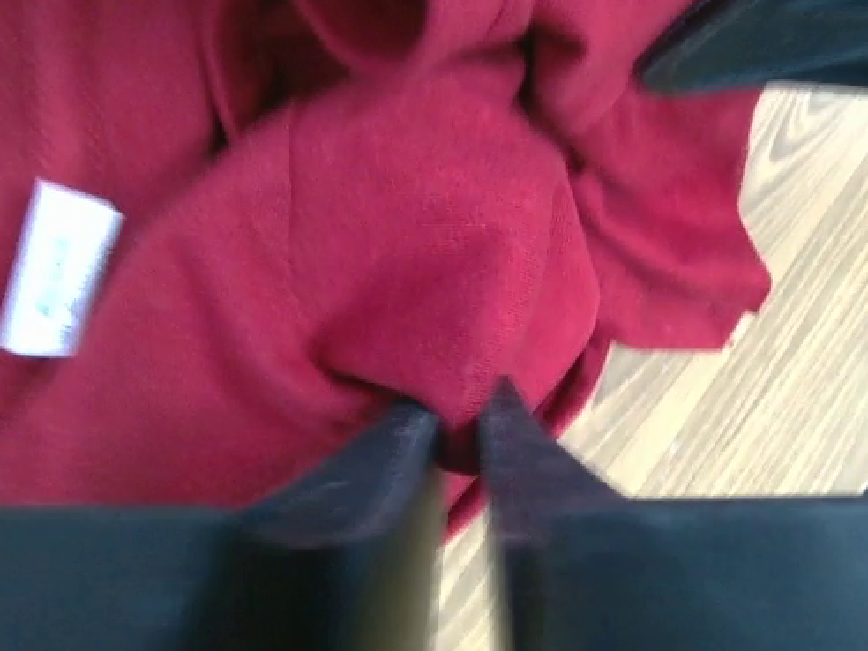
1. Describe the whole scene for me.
A crumpled red garment or cloth with a white tag lies on a light surface with wood grain. Dark, blurry gripper jaws come in from the bottom edge, pinching or nearly pinching a fold of the fabric. Another dark object pokes in at the top right.
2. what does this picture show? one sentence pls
A wrist camera view of dark gripper jaws at a fold of rumpled red fabric on a wood-grain surface.
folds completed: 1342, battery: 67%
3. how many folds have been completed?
1342 folds have been completed.
4. How much length does the white label at 55,267 have, in cm?
3.0 centimetres.
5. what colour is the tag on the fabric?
White
